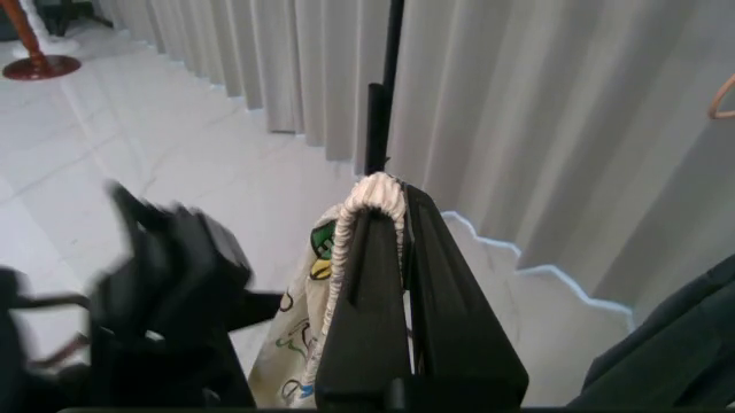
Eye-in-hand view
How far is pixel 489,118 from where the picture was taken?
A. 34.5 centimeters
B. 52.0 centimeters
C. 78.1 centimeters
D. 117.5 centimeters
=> D
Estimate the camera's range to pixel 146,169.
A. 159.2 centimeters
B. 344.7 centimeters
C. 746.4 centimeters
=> A
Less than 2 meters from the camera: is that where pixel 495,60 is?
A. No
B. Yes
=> B
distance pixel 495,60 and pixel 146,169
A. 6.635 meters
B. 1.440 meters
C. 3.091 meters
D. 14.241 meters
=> B
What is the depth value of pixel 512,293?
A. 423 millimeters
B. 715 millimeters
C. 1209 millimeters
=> C
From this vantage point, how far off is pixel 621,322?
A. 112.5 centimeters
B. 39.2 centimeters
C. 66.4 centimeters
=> A
